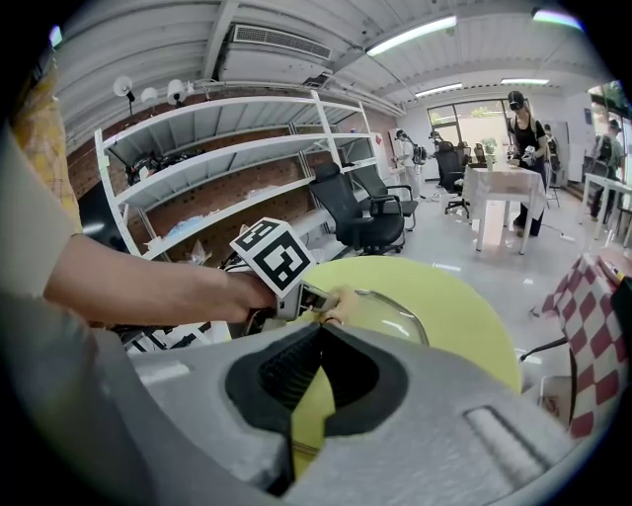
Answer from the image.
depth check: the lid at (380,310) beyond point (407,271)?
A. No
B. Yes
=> A. No
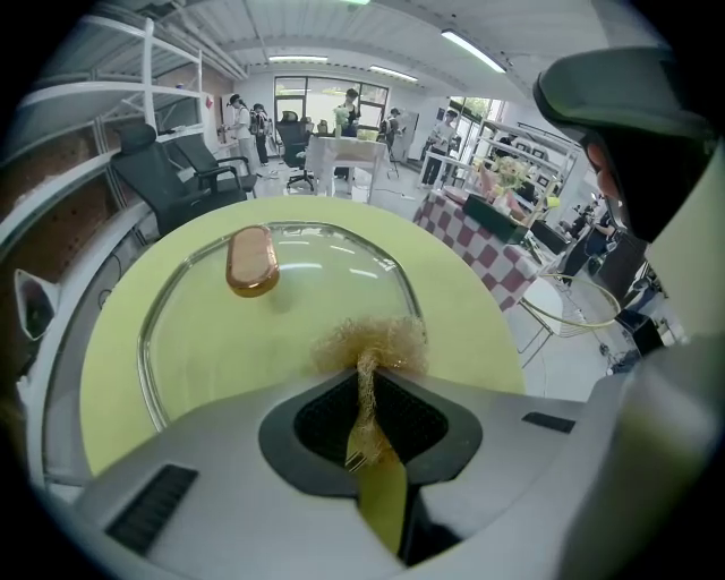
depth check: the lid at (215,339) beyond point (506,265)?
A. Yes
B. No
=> B. No
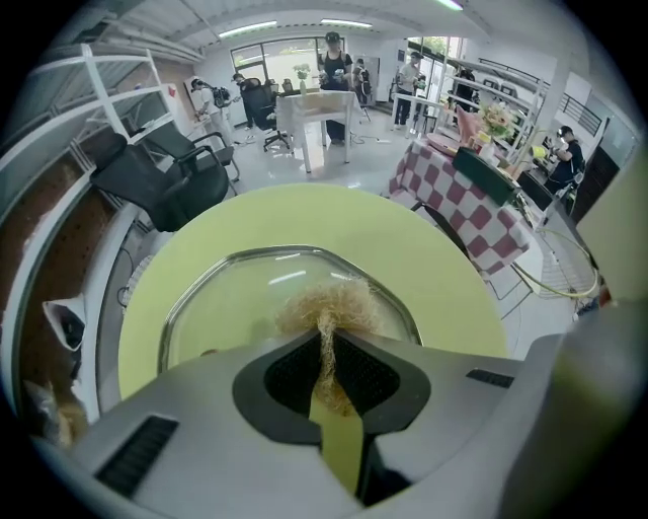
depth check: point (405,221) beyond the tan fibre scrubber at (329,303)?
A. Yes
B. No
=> A. Yes
